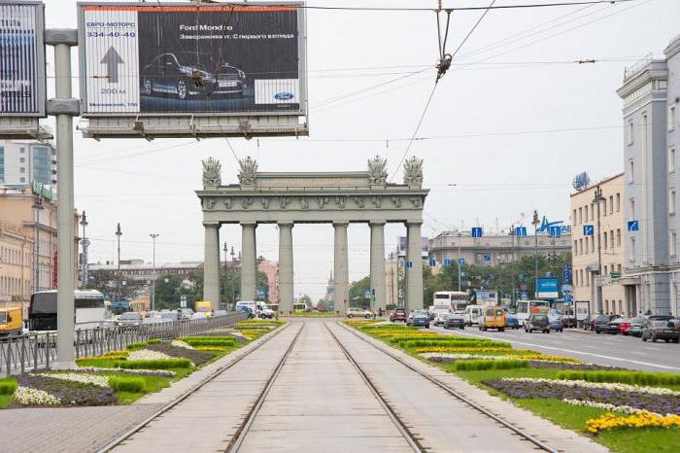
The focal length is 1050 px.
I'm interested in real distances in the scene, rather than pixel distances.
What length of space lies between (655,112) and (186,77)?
5139 cm

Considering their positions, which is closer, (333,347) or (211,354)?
(211,354)

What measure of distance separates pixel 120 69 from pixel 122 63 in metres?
0.19

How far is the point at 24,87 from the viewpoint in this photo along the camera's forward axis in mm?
30094

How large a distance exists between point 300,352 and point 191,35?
17.5 m

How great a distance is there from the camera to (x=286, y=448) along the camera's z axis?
559 inches

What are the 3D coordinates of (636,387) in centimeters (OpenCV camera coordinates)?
(627, 340, 2209)

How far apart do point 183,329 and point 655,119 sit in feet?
121

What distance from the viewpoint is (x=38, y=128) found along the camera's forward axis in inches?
1206

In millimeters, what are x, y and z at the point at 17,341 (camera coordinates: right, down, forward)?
(-8959, 3203, 29094)

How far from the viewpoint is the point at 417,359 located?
3847cm

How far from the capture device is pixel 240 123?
108 ft

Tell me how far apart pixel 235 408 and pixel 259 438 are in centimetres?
467

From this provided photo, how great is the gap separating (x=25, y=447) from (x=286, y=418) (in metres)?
4.84

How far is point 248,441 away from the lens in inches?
594

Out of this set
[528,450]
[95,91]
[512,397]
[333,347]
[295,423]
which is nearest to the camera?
[528,450]

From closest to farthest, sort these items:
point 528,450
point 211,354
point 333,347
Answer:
point 528,450
point 211,354
point 333,347

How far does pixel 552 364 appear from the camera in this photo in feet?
102

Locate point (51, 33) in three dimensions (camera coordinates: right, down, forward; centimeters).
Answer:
(-823, -549, 2980)

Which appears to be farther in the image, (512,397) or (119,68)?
(119,68)

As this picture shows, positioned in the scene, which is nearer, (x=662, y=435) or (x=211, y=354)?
(x=662, y=435)

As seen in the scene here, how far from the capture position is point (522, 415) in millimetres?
18281

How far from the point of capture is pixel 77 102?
29938 millimetres
